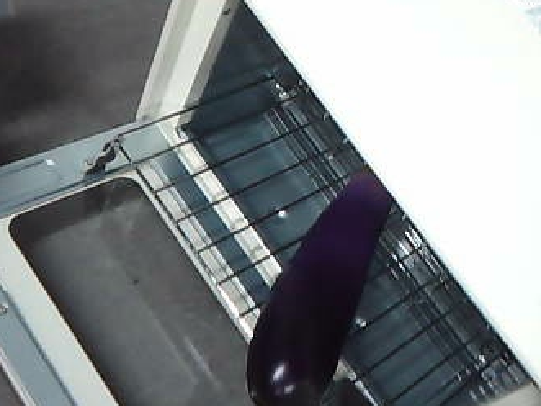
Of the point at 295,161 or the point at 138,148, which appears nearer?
the point at 138,148

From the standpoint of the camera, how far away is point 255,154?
0.556 metres

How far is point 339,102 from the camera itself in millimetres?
362

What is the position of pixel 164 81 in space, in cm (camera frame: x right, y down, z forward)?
(-6.8, -7.8, 48.4)

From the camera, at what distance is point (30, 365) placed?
0.415 meters

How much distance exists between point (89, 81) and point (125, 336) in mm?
203

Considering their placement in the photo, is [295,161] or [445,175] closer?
[445,175]

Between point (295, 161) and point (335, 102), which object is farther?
point (295, 161)

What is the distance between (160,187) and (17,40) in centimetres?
16.6

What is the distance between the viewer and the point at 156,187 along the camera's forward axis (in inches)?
19.98

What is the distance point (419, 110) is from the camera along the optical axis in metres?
0.378

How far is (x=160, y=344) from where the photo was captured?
0.487 meters

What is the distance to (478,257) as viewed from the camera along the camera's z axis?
0.343m

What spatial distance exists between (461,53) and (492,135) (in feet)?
0.182

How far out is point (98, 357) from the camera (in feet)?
1.540

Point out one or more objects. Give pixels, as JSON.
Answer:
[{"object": "eggplant", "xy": [312, 295]}]

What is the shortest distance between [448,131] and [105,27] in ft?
1.081

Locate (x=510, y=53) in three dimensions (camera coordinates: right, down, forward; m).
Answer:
(0.142, -0.089, 0.431)
